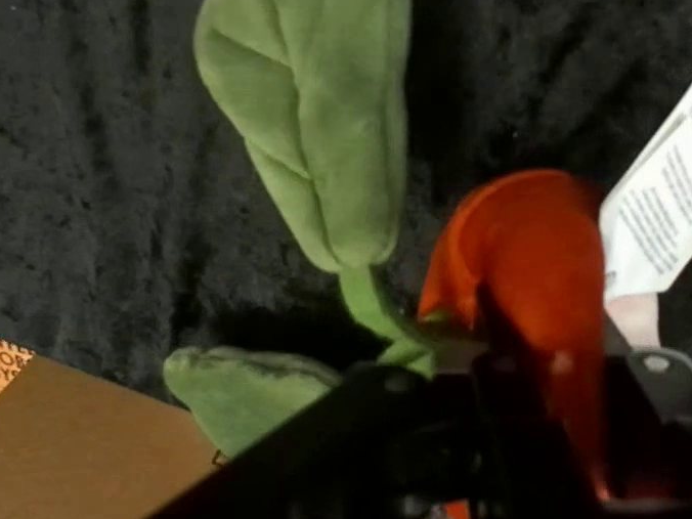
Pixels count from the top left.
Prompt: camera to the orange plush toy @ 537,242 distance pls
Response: The range from the camera to the orange plush toy @ 537,242 is 0.144 m.

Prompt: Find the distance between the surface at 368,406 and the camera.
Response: The photo places the surface at 368,406 at a depth of 0.115 m.

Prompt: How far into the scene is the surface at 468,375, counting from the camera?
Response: Seen from the camera, the surface at 468,375 lies at a depth of 0.129 m.

